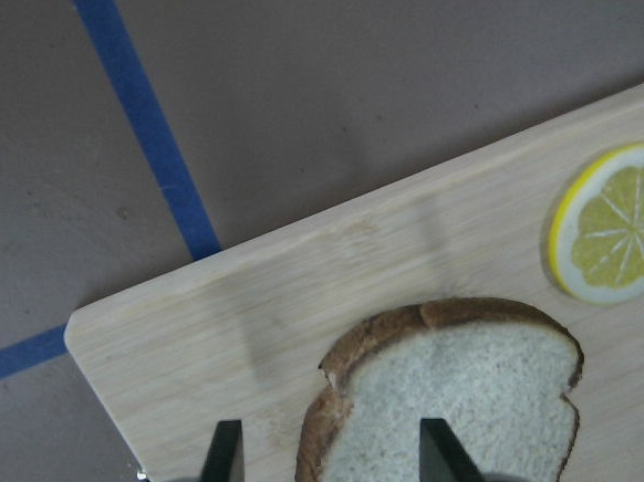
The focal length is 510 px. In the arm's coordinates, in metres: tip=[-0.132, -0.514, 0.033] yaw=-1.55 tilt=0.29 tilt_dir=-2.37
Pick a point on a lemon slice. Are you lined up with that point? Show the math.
Lemon slice: pixel (595, 241)
Spot straight below the gripper: (319, 420)
Offset right in the image ≈ 0.097 m
Offset up in the image ≈ 0.055 m
Image right, in the arm's axes = (cos(yaw), sin(yaw)) = (cos(-1.55), sin(-1.55)) = (0.021, -1.000)
Image up, in the arm's axes = (-sin(yaw), cos(yaw)) = (1.000, 0.021)
Move = offset right · image right + offset up · image up = 0.097 · (0.021, -1.000) + 0.055 · (1.000, 0.021) = (0.057, -0.096) m
New position = tip + move = (-0.132, -0.514) + (0.057, -0.096) = (-0.075, -0.610) m
Distance to move = √(0.057² + (-0.096)²) = 0.112 m
Lined up (within 0.02 m)? 0.112 ≥ 0.02, so no
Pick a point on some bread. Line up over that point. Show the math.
Bread: pixel (490, 365)
Spot straight below the gripper: (319, 420)
Offset right in the image ≈ 0.058 m
Offset up in the image ≈ 0.017 m
Image right, in the arm's axes = (cos(yaw), sin(yaw)) = (cos(-1.55), sin(-1.55)) = (0.021, -1.000)
Image up, in the arm's axes = (-sin(yaw), cos(yaw)) = (1.000, 0.021)
Move = offset right · image right + offset up · image up = 0.058 · (0.021, -1.000) + 0.017 · (1.000, 0.021) = (0.018, -0.058) m
New position = tip + move = (-0.132, -0.514) + (0.018, -0.058) = (-0.114, -0.572) m
Distance to move = √(0.018² + (-0.058)²) = 0.061 m
Lined up already (within 0.02 m)? 0.061 ≥ 0.02, so no
